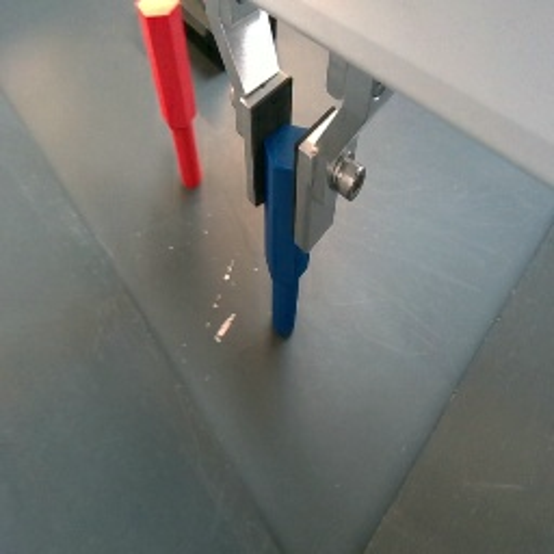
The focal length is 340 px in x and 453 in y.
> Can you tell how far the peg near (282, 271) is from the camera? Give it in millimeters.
177 millimeters
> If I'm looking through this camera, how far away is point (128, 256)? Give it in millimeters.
234 millimeters
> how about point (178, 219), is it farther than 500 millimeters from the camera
no
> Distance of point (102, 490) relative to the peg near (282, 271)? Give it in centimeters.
11 centimeters
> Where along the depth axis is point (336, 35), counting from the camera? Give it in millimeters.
75 millimeters
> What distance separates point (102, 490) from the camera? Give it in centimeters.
13 centimeters
